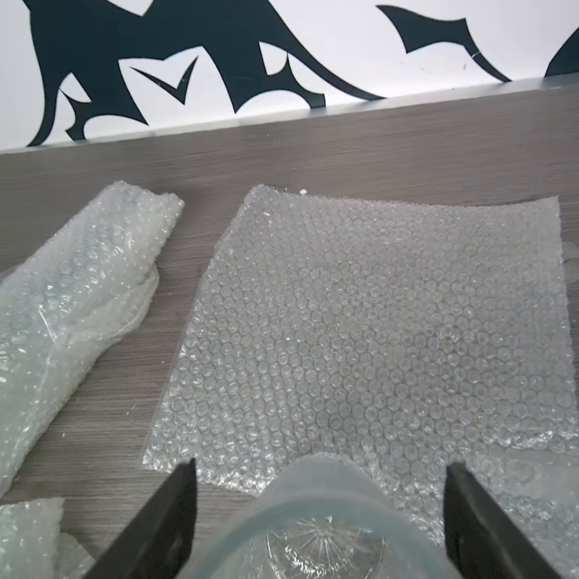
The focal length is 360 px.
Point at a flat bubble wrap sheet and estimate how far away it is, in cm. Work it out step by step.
Location: (373, 329)
Edges: (196, 293), (576, 392)
Apparent size = √((576 - 196)² + (392 - 293)²) = 393 px
Real size ≈ 31.4 cm
Depth = focal length × real size / apparent size = 360 × 31.4 / 393 = 28.8 cm
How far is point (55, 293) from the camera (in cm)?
27.4
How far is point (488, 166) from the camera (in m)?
0.362
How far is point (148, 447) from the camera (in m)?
0.283
